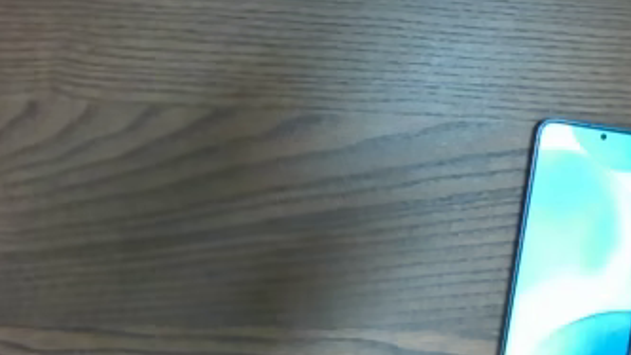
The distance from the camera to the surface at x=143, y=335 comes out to 352 mm.
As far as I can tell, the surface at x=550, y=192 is 327 mm from the camera.
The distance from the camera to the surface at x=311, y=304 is 347 mm.
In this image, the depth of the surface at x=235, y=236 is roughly 345 mm.
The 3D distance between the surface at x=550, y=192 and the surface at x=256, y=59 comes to 176 mm.
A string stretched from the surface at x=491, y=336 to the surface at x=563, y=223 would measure 78 mm.
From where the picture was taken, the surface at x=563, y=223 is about 328 mm away.
